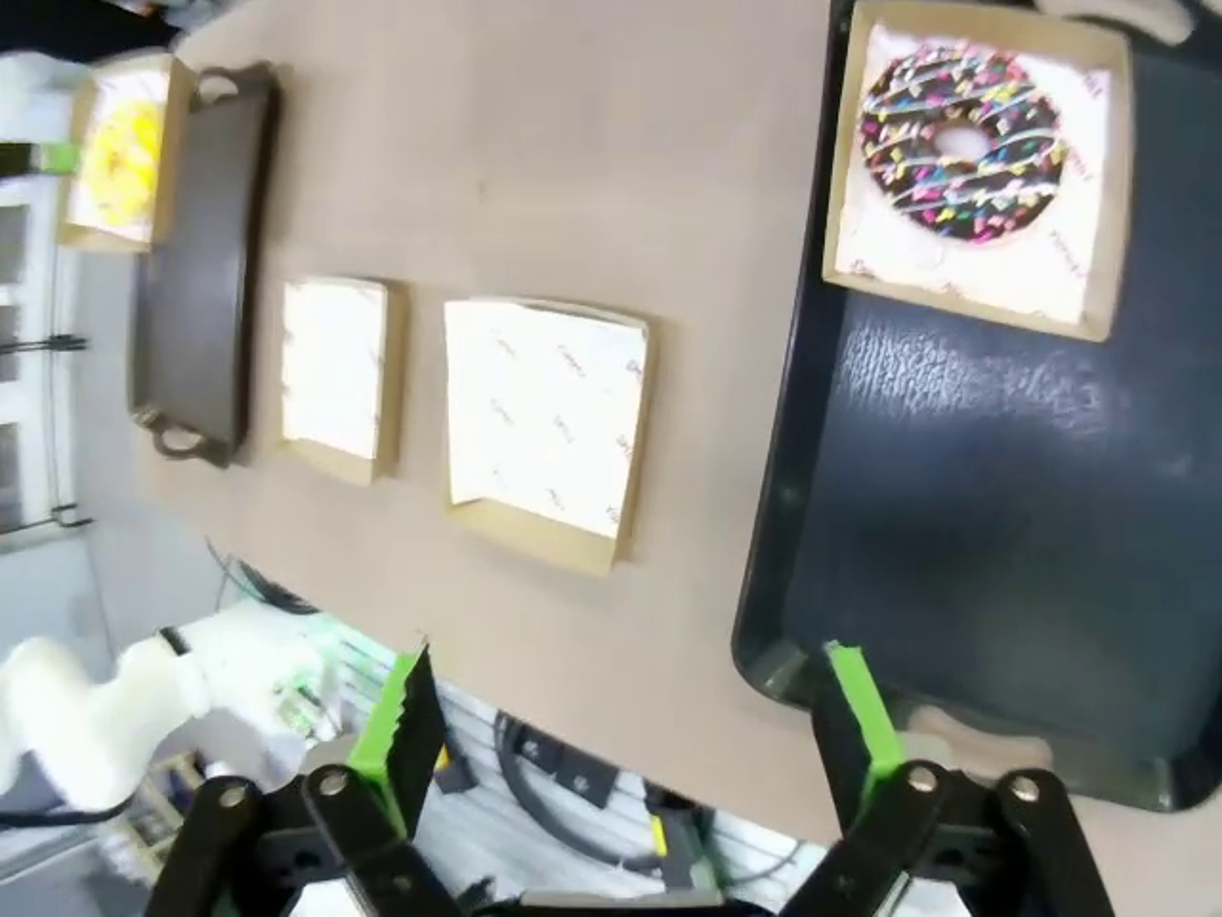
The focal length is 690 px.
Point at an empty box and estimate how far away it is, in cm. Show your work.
Position in the image: (545, 421)
Edges: (525, 551), (551, 301)
Span in pixels = sqrt((551 - 525)**2 + (551 - 301)**2) = 251 px
Physical span ~ 15.0 cm
Distance = focal length * physical span / span in pixels = 690 * 15.0 / 251 = 41.2 cm
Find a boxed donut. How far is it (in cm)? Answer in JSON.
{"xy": [961, 144], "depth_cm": 24.1}
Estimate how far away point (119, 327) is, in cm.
251.7
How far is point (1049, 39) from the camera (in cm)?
22.0
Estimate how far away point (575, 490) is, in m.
0.41
